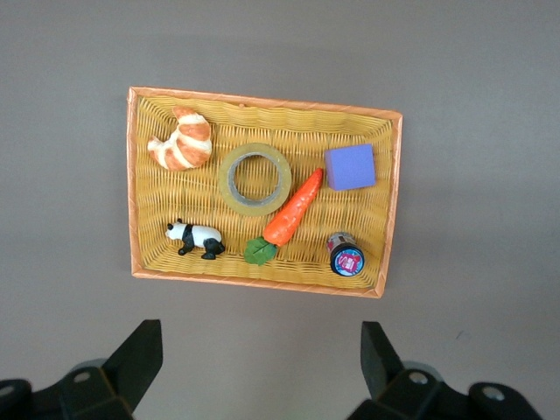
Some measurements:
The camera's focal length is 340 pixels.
[INFO] the tape at (255, 179) camera distance: 561 millimeters
[INFO] pixel (73, 295) camera range: 596 millimeters
[INFO] far object pixel (409, 355) vs pixel (305, 283): pixel (409, 355)
[INFO] pixel (409, 390) distance to camera: 98 millimeters
[INFO] pixel (80, 125) depth estimate: 546 millimeters
